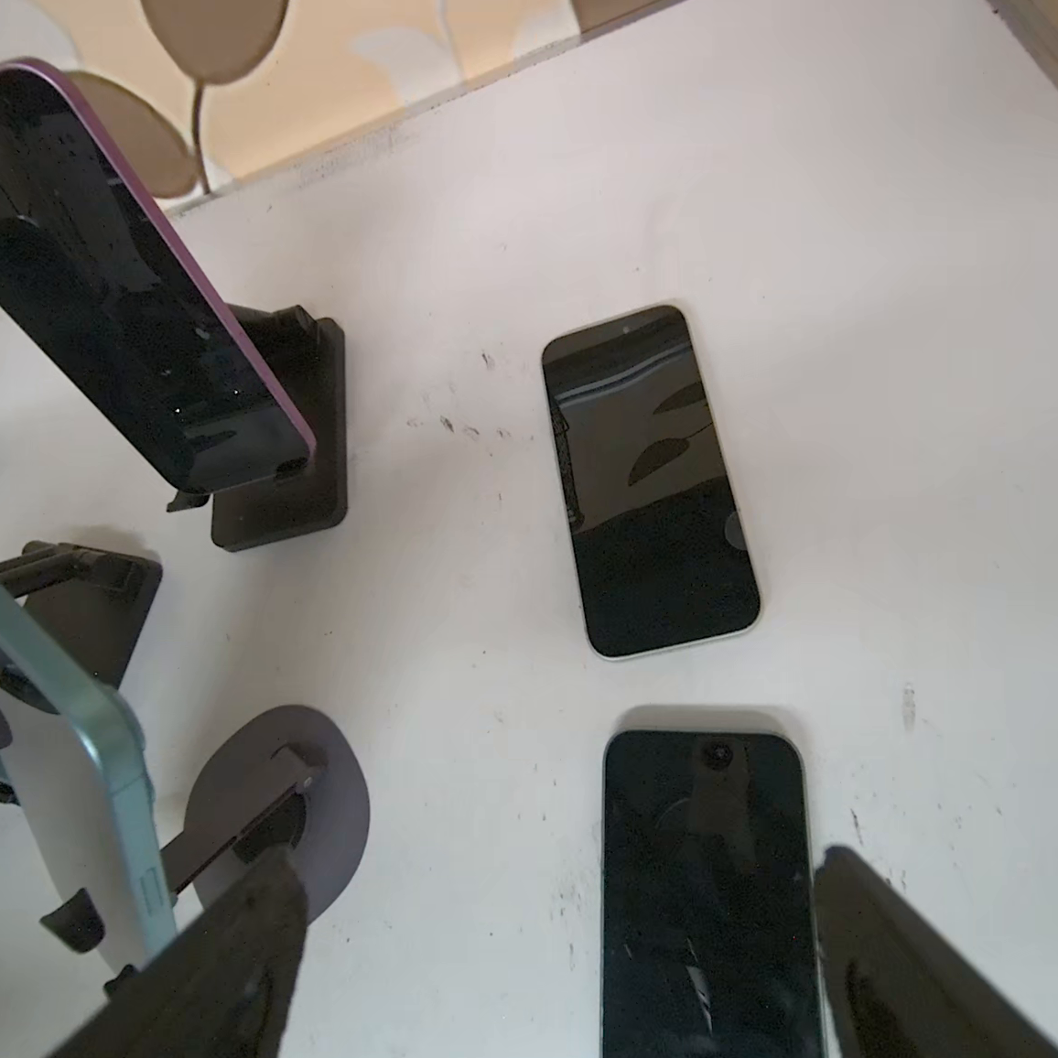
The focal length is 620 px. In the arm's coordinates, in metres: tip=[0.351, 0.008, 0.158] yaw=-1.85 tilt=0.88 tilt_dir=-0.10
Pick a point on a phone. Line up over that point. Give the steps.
Phone: pixel (3, 163)
Going straight down, the gripper lands at: (635, 837)
Offset right in the image ~ -0.170 m
Offset up in the image ~ 0.181 m
Image right, in the arm's axes = (cos(yaw), sin(yaw)) = (cos(-1.85), sin(-1.85)) = (-0.276, -0.961)
Image up, in the arm's axes = (-sin(yaw), cos(yaw)) = (0.961, -0.276)
Move = offset right * image right + offset up * image up = -0.170 * (-0.276, -0.961) + 0.181 * (0.961, -0.276) = (0.221, 0.113) m
Target = tip + move = (0.351, 0.008) + (0.221, 0.113) = (0.572, 0.121) m
Distance to move = sqrt(0.221**2 + 0.113**2) = 0.248 m
Lined up to begin with (within 0.02 m)? 0.248 >= 0.02, so no
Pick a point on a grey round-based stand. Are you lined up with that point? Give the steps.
Grey round-based stand: pixel (327, 830)
Going straight down, the gripper lands at: (635, 837)
Offset right in the image ~ -0.127 m
Offset up in the image ~ 0.002 m
Image right, in the arm's axes = (cos(yaw), sin(yaw)) = (cos(-1.85), sin(-1.85)) = (-0.276, -0.961)
Image up, in the arm's axes = (-sin(yaw), cos(yaw)) = (0.961, -0.276)
Move = offset right * image right + offset up * image up = -0.127 * (-0.276, -0.961) + 0.002 * (0.961, -0.276) = (0.037, 0.121) m
Target = tip + move = (0.351, 0.008) + (0.037, 0.121) = (0.388, 0.129) m
Distance to move = sqrt(0.037**2 + 0.121**2) = 0.127 m
Lined up (within 0.02 m)? 0.127 >= 0.02, so no
